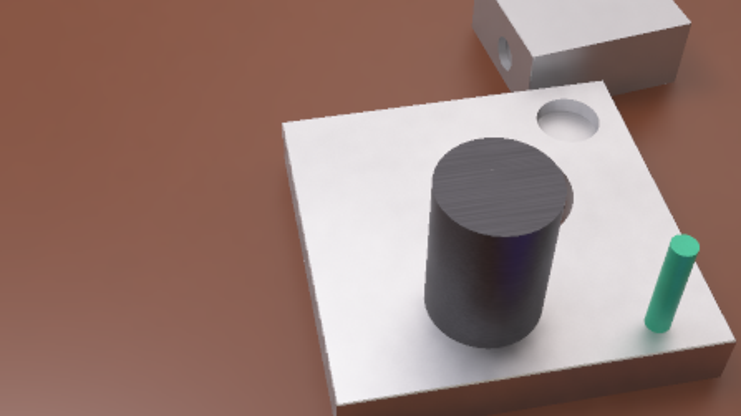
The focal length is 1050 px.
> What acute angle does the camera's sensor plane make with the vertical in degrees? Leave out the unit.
49
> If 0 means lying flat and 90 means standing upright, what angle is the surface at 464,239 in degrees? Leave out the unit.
90
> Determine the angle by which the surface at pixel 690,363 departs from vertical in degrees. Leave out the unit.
0
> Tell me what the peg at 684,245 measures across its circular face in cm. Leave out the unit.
0.9
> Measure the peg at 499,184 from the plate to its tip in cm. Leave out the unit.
6.0
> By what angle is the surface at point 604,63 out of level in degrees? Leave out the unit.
90
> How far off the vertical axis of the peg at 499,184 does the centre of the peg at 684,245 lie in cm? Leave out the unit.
6.1
